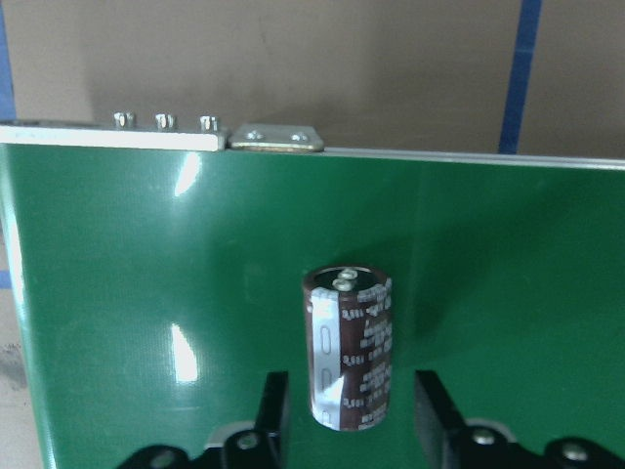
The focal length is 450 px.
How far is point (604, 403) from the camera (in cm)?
19.5
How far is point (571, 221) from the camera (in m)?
0.170
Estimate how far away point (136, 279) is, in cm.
16.5
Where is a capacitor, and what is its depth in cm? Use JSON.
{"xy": [346, 297], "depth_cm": 14.1}
